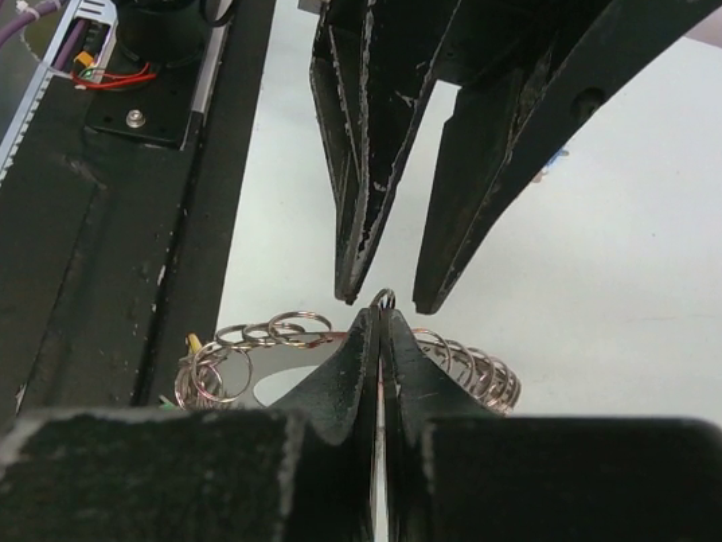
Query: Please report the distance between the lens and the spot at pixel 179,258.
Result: 15.3 inches
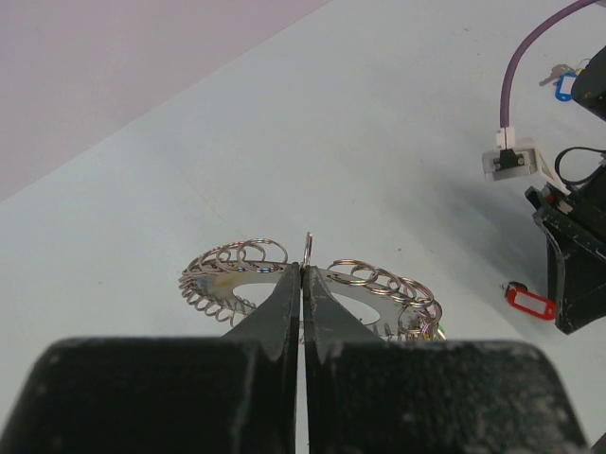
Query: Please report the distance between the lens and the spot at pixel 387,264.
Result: 17.0 inches
